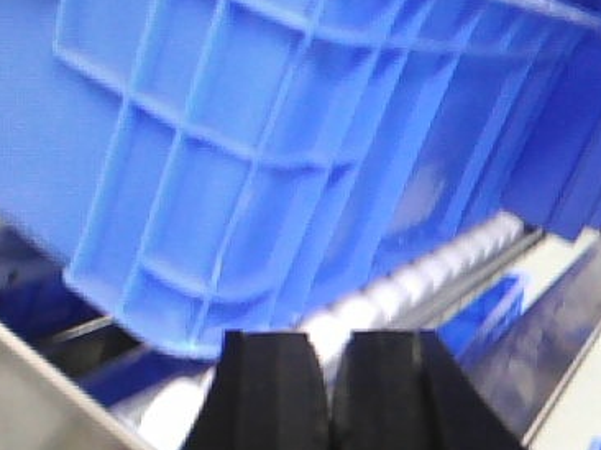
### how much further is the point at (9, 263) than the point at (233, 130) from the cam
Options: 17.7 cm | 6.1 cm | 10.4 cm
10.4 cm

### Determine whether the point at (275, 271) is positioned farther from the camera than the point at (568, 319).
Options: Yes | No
No

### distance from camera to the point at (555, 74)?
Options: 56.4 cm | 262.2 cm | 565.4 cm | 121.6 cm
56.4 cm

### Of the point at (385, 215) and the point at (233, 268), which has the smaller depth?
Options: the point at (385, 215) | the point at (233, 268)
the point at (233, 268)

